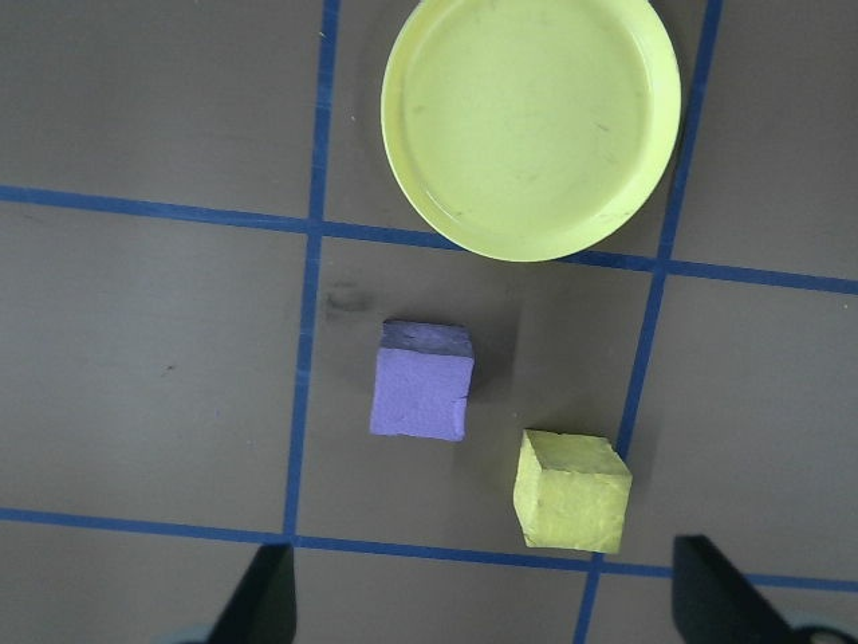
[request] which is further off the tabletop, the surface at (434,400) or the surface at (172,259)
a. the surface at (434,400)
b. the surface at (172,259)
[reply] a
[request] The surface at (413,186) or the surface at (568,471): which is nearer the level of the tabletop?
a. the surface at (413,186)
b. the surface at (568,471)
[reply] a
